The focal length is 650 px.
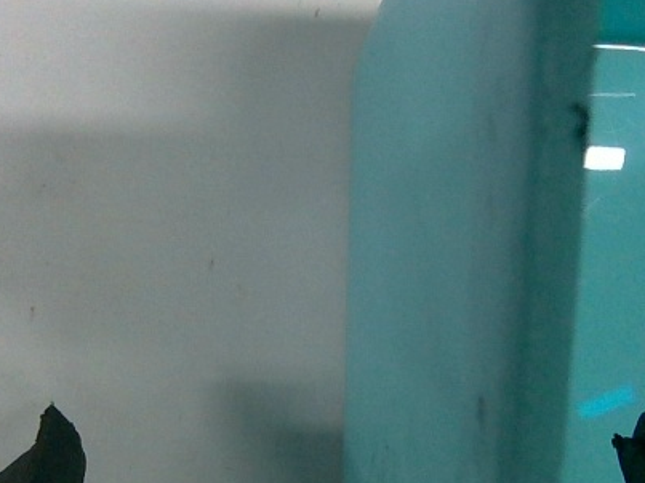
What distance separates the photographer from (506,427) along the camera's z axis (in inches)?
2.14

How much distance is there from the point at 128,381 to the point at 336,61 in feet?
0.243

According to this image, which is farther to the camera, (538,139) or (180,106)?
(180,106)

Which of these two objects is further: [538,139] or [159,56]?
[159,56]

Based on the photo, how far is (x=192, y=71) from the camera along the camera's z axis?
12.5 centimetres

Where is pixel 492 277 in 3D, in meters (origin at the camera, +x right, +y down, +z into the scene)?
(0.015, 0.003, 0.057)

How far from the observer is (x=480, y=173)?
0.062 m

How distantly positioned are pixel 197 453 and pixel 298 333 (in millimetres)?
31

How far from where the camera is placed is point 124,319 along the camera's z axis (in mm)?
122

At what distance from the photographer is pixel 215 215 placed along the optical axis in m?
0.125

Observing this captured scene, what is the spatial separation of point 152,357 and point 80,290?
1.9 centimetres

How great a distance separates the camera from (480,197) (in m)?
0.061

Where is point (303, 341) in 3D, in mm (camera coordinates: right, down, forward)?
(-4, 20, 128)

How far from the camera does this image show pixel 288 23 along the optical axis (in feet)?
0.419

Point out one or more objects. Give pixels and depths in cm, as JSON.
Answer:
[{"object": "box wall", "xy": [463, 304], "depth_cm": 6.6}, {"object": "white tabletop", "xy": [16, 143], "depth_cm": 12.1}]

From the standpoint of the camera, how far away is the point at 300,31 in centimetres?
12.8

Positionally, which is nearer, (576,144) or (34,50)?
(576,144)
